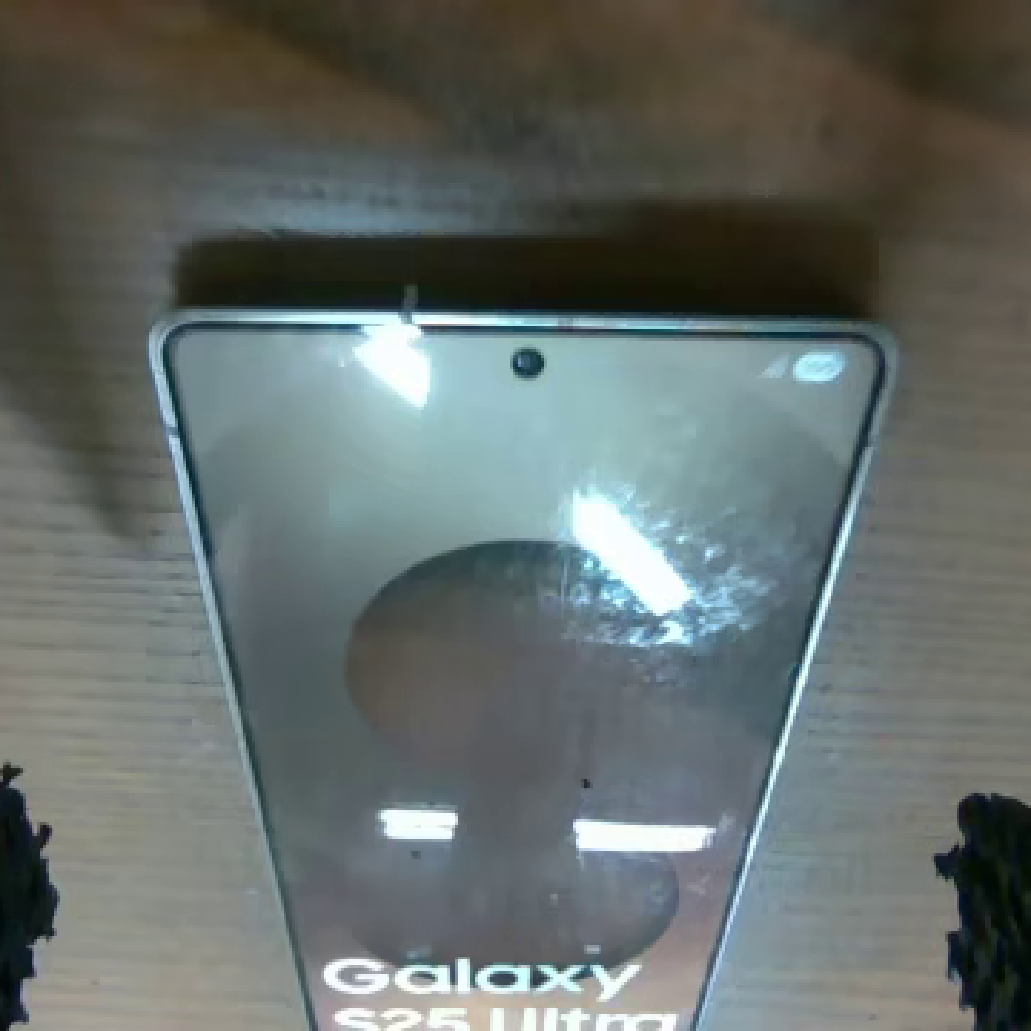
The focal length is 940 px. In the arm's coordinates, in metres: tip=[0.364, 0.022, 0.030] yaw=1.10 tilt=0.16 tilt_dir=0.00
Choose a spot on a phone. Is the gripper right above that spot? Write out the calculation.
Phone: pixel (522, 502)
Going straight down, the gripper lands at: (496, 647)
Offset right in the image ~ 0.003 m
Offset up in the image ~ 0.023 m
Image right, in the arm's axes = (cos(yaw), sin(yaw)) = (cos(1.10), sin(1.10)) = (0.454, 0.891)
Image up, in the arm's axes = (-sin(yaw), cos(yaw)) = (-0.891, 0.454)
Move = offset right * image right + offset up * image up = 0.003 * (0.454, 0.891) + 0.023 * (-0.891, 0.454) = (-0.019, 0.013) m
New position = tip + move = (0.364, 0.022) + (-0.019, 0.013) = (0.345, 0.035) m
Length of the move = sqrt((-0.019)**2 + 0.013**2) = 0.023 m
Lined up (within 0.02 m)? 0.023 >= 0.02, so no
